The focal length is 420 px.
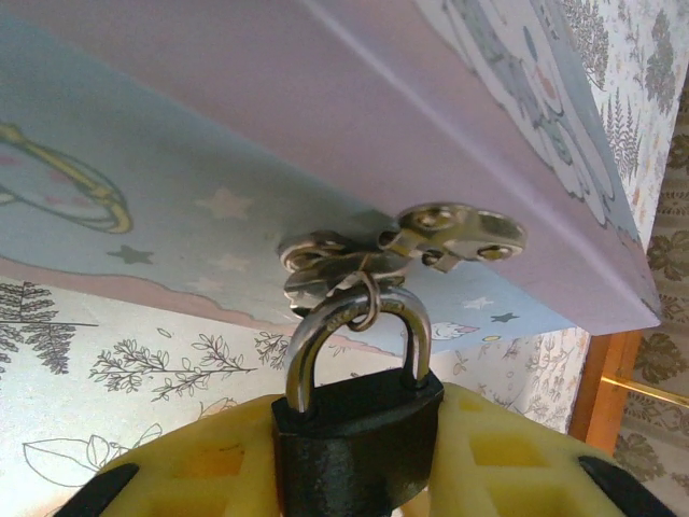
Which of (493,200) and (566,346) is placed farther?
(566,346)

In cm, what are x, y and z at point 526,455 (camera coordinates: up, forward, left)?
(-3.2, 6.7, -2.9)

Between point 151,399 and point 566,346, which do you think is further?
point 566,346

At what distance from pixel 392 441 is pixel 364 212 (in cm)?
4.2

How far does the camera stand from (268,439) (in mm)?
71

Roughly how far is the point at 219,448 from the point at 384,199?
51 mm

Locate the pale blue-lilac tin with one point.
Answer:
(324, 120)

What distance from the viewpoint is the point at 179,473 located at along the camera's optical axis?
64 millimetres

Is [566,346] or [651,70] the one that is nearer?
[566,346]

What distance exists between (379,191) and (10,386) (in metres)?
0.125

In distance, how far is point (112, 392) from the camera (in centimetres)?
13.6

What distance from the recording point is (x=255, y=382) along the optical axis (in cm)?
17.3

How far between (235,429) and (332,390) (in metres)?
0.019

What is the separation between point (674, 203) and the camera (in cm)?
56.4

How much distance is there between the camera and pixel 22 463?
123 millimetres

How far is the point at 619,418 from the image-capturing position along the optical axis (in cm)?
49.5

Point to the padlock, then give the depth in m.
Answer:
(361, 436), 0.072 m

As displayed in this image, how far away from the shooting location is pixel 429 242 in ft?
0.220

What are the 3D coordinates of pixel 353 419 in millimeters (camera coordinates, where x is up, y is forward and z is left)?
(-28, 74, -1)
